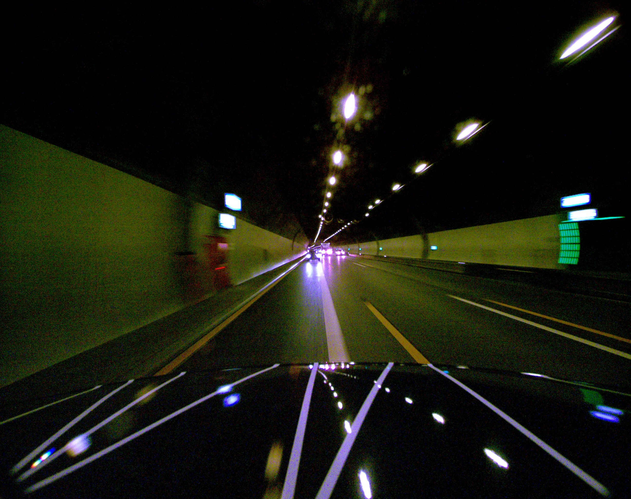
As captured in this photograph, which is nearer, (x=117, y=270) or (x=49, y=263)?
(x=49, y=263)

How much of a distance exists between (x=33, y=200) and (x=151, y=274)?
2392mm

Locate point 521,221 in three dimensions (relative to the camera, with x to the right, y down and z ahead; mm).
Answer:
(12579, -1875, 13606)

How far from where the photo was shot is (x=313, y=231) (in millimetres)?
61318

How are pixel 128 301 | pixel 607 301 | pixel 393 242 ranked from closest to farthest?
pixel 128 301 < pixel 607 301 < pixel 393 242

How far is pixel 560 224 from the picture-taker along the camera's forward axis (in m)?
11.5

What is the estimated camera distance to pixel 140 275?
4731mm

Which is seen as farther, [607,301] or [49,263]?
[607,301]

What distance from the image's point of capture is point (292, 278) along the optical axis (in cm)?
1295

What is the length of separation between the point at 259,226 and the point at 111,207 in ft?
32.4

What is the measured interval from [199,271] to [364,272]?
41.6 feet

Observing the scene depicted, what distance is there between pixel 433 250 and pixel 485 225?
8.10 meters

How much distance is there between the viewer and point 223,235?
8.98 metres

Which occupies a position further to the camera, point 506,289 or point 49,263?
point 506,289

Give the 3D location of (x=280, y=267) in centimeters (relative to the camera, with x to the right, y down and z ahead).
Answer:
(-324, 142, 1986)

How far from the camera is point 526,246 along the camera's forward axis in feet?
45.0

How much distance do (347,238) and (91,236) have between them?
2857 inches

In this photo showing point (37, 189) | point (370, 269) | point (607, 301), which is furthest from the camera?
point (370, 269)

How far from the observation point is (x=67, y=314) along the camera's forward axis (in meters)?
3.28

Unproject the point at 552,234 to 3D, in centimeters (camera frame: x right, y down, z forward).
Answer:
(1289, -95, 1210)

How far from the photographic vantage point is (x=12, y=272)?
2767mm

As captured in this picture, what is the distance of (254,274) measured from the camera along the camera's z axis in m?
12.6

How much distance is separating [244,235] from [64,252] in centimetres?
813
